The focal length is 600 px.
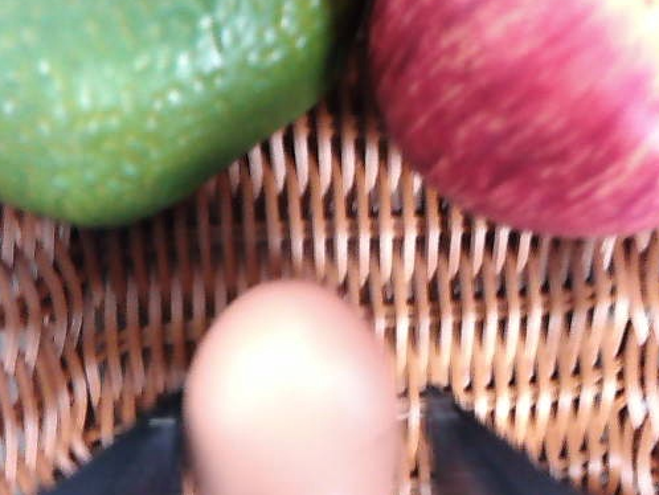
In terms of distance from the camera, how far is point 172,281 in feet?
0.454

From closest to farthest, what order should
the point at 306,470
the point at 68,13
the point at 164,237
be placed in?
the point at 68,13 → the point at 306,470 → the point at 164,237

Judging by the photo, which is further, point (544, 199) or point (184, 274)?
point (184, 274)

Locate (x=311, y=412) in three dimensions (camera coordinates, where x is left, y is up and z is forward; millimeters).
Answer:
(3, -29, 106)

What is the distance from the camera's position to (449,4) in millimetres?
74

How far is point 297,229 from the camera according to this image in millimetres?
137

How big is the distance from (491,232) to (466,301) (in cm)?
1.7

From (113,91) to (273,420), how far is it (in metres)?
0.060

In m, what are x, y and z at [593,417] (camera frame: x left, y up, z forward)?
(-0.064, -0.042, 0.149)

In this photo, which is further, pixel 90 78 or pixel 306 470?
pixel 306 470

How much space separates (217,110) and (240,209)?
0.161 feet

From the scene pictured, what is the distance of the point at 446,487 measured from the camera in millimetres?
104

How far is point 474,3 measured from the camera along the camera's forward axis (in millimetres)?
72

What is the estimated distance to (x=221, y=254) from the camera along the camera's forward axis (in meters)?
0.139

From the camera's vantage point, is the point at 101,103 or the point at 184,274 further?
the point at 184,274

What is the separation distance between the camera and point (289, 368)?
10.6 cm

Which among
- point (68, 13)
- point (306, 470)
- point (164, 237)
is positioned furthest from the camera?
point (164, 237)

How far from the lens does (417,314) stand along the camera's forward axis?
0.141 metres

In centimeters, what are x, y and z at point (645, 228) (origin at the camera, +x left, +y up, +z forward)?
(-4.4, 0.3, 8.6)

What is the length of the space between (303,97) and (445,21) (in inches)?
1.35

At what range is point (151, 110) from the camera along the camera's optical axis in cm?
8.6

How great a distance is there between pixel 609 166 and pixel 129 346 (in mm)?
109
